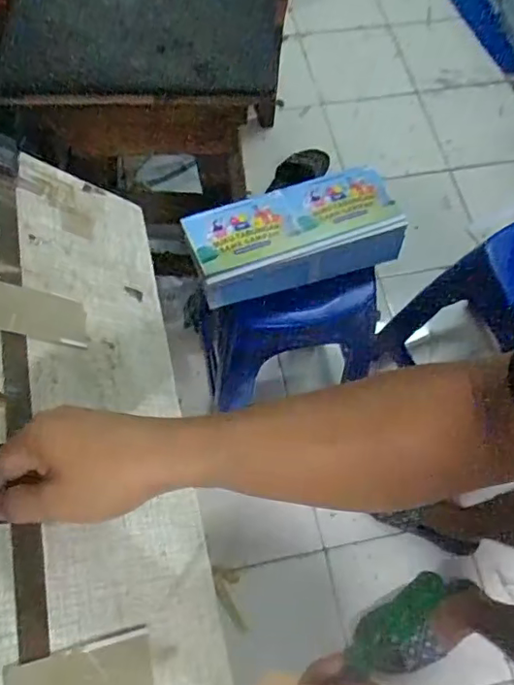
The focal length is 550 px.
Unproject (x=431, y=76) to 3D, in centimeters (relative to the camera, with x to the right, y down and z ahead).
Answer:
(52.3, -80.0, 165.5)

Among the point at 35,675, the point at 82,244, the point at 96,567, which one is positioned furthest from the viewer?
the point at 82,244

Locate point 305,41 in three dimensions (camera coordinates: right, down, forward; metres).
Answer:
(0.147, -0.923, 1.686)

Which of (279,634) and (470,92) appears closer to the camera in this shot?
(279,634)

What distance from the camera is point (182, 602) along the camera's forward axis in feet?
1.393

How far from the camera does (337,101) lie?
1.599 m

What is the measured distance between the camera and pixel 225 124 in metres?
0.859

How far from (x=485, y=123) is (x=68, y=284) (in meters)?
1.538

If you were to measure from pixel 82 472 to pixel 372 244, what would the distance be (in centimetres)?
59.9

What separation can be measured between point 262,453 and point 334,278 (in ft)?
1.782

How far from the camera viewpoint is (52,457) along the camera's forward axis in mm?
315

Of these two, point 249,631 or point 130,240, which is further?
point 249,631

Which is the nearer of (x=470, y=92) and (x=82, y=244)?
(x=82, y=244)

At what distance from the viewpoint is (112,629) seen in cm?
37.2

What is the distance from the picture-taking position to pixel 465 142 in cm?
158.3

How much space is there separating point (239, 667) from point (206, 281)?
763mm

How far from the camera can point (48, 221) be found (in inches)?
19.22

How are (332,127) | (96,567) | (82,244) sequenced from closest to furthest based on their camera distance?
(96,567)
(82,244)
(332,127)

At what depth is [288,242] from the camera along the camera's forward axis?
0.771 m

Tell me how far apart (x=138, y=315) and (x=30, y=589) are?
0.258m

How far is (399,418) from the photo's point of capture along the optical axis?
35.8cm

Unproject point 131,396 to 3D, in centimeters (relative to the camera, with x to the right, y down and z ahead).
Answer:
(-10.9, 4.7, 47.7)

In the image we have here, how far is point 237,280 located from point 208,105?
269mm
